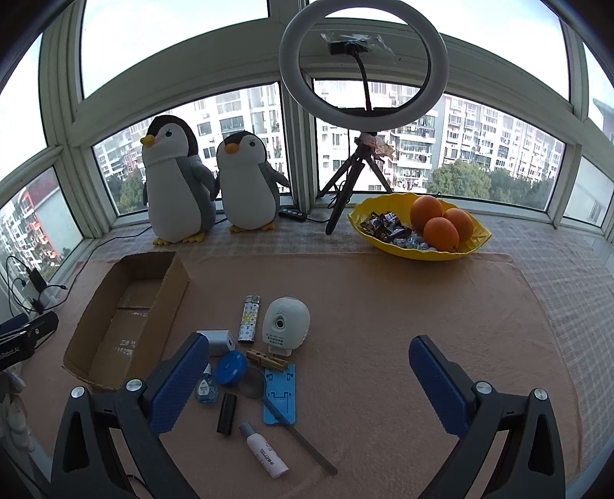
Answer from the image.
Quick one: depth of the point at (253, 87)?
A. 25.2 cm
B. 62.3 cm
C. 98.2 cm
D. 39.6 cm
D
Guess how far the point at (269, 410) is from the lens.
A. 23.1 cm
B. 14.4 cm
A
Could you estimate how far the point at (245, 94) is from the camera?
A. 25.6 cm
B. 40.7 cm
B
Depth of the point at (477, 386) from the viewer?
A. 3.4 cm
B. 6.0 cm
B
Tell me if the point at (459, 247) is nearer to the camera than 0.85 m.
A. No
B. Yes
B
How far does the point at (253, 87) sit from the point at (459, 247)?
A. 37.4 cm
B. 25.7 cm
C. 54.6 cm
C
